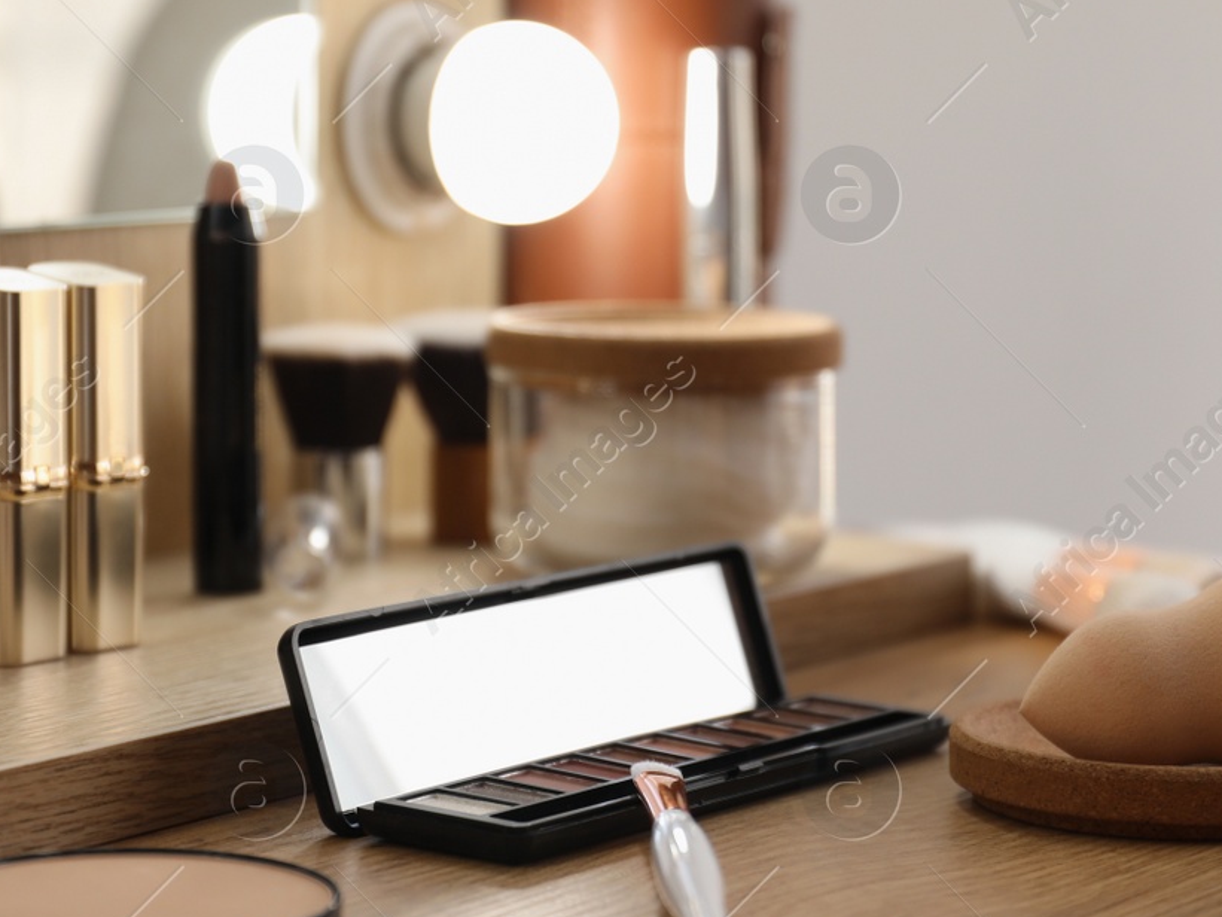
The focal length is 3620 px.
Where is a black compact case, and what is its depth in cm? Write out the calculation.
Pixel: (572, 698)
Edge pixels: (299, 727), (938, 716)
Apparent size = sqrt((938 - 299)^2 + (727 - 716)^2) = 639 px
Actual size: about 14.5 cm
Distance from the camera = focal length * actual size / apparent size = 3620 * 14.5 / 639 = 82.1 cm
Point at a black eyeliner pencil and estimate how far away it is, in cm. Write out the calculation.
Pixel: (224, 395)
Edge pixels: (219, 163), (228, 591)
Apparent size = sqrt((228 - 219)^2 + (591 - 163)^2) = 428 px
Actual size: about 11.1 cm
Distance from the camera = focal length * actual size / apparent size = 3620 * 11.1 / 428 = 93.9 cm
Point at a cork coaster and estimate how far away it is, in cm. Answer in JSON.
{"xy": [1161, 788], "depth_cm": 78.9}
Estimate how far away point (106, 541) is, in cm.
86.6
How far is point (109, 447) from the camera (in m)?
0.855
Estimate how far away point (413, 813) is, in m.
0.775
